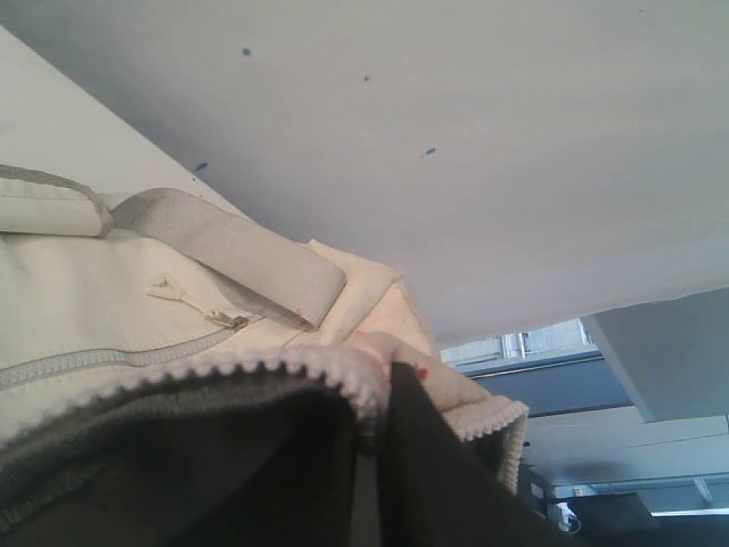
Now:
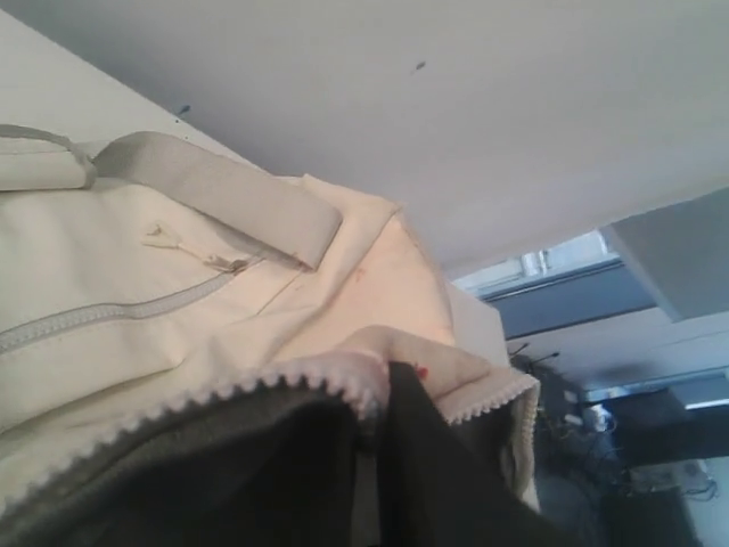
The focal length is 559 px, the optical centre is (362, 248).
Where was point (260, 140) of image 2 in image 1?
[266, 203]
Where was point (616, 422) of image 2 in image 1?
[580, 523]
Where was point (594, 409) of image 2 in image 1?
[559, 507]
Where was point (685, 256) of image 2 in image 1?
[661, 360]
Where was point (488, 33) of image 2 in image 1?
[495, 134]
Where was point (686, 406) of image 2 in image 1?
[652, 513]
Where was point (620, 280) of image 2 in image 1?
[598, 373]
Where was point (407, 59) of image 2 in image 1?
[417, 148]
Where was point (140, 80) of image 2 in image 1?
[162, 134]
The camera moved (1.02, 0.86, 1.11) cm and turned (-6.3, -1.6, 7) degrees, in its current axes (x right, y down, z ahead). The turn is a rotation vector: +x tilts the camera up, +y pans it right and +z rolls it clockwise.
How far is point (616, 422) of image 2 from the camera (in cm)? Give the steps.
In image 1: (580, 523)
Lens distortion: small
With the camera's turn undone = (580, 523) rotated by (6.3, 1.6, -7) degrees = (616, 425)
Parallax in y = 425 - 422 = 3 px, too small to triangulate
Estimated depth ≈ 286.3 cm
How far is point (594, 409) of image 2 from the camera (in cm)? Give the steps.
In image 1: (559, 507)
Lens distortion: small
With the camera's turn undone = (559, 507) rotated by (6.3, 1.6, -7) degrees = (594, 413)
Parallax in y = 413 - 409 = 4 px, too small to triangulate
Estimated depth ≈ 289.6 cm
